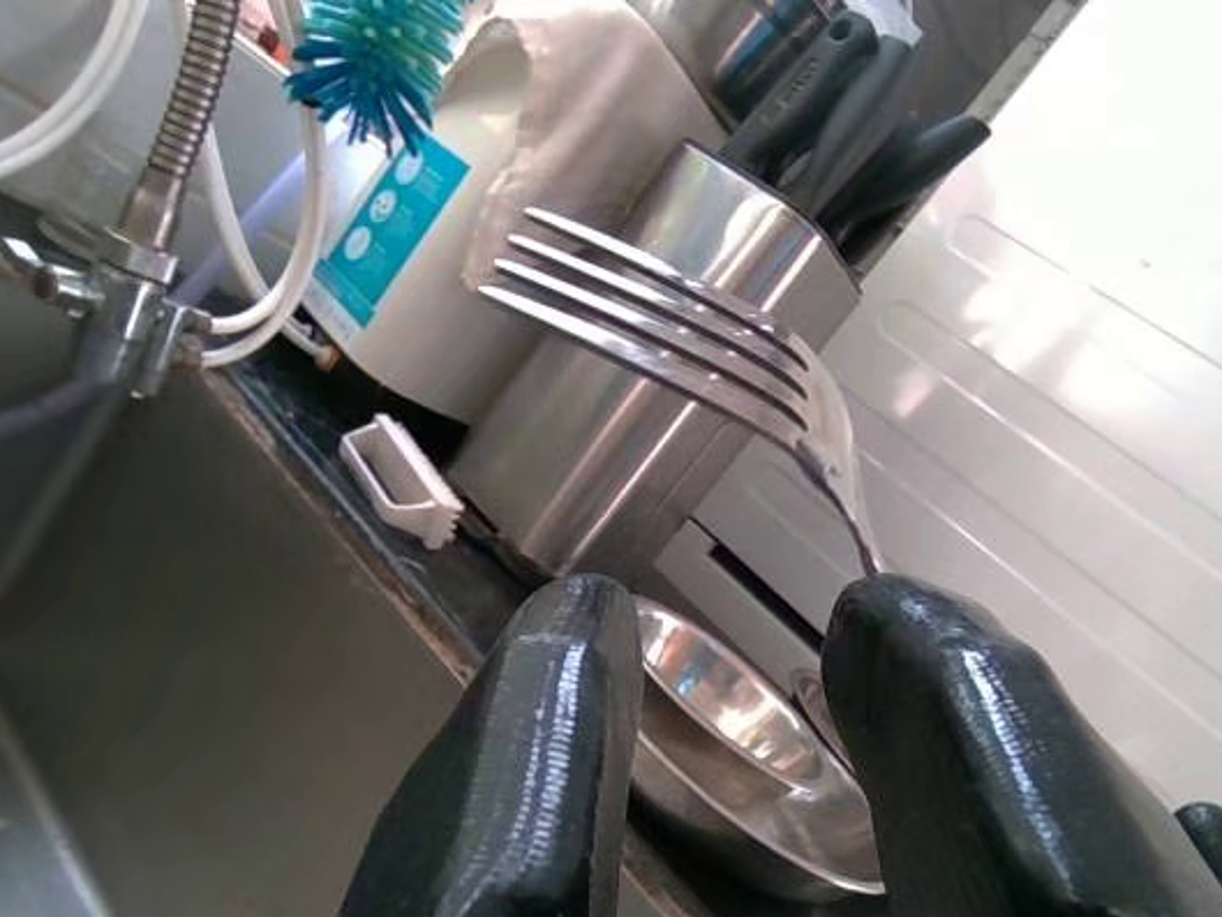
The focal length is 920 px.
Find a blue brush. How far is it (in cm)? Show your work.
Position in the image: (373, 56)
Endpoints: (292, 73), (440, 73)
Size in the image = 440 − 292 = 148 px
True size ≈ 5.8 cm
Distance = focal length × true size / size in the image = 920 × 5.8 / 148 = 36.1 cm
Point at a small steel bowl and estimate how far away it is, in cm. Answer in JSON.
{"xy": [733, 768], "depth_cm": 36.4}
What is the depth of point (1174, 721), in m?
0.622
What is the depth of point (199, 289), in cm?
46.6
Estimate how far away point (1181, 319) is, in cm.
65.2
